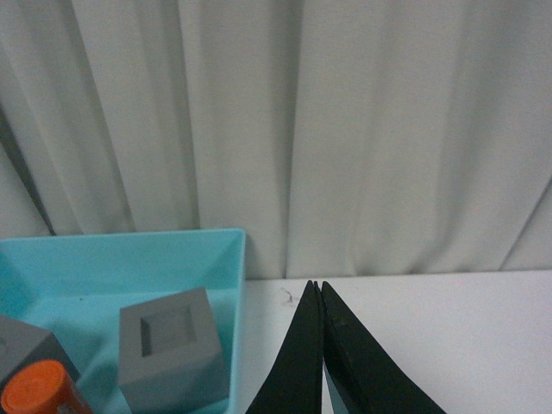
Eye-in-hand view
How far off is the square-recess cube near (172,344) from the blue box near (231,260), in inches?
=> 6 in.
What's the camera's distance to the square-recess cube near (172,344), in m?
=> 0.33 m.
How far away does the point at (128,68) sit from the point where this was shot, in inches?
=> 13 in.
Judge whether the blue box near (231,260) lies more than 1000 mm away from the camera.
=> No.
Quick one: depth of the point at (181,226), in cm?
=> 44 cm.
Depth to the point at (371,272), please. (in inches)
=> 20 in.
